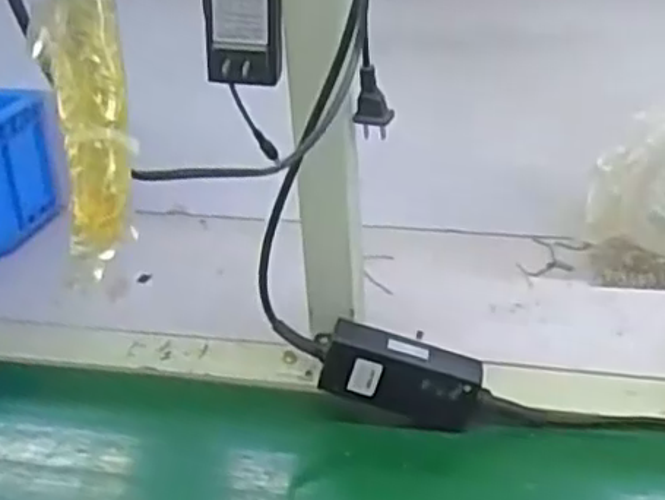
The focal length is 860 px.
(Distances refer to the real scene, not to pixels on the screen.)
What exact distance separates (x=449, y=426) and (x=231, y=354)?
20.4 cm

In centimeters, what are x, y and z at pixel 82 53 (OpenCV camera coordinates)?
(-5.9, -4.6, 20.4)

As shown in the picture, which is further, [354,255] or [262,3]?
[354,255]

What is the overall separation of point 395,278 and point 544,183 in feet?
0.868

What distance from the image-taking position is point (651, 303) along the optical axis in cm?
77.1

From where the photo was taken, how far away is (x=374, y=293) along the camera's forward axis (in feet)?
2.616

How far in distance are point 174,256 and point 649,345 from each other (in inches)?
18.65

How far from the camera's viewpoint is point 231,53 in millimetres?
563

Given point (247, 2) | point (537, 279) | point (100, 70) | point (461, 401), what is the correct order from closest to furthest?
1. point (100, 70)
2. point (247, 2)
3. point (461, 401)
4. point (537, 279)

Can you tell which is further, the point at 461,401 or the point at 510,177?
the point at 510,177

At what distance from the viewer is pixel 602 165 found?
29.44 inches

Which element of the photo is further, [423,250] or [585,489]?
[423,250]

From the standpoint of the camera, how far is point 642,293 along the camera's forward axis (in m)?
0.784

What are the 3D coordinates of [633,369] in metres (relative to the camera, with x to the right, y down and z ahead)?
(0.247, 0.098, 0.691)

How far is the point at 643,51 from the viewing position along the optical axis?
949mm

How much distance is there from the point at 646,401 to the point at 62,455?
0.443 metres

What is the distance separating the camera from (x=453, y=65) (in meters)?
0.909

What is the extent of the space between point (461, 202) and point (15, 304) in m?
0.478

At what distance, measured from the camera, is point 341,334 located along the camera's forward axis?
0.627 m

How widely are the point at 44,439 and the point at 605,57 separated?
2.287 feet

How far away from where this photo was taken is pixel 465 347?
0.713 meters

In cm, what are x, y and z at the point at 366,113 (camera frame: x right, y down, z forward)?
(2.3, -9.4, 59.0)

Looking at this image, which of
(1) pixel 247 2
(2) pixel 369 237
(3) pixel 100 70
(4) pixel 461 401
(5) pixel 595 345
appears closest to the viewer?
(3) pixel 100 70
